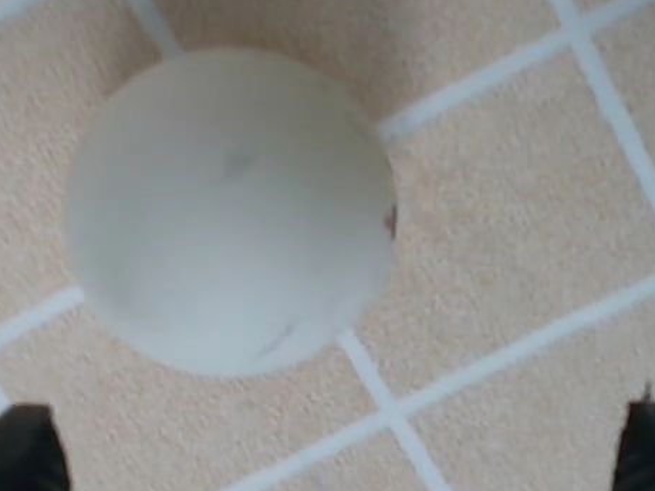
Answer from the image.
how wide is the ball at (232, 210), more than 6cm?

nope

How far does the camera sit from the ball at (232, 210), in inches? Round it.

5

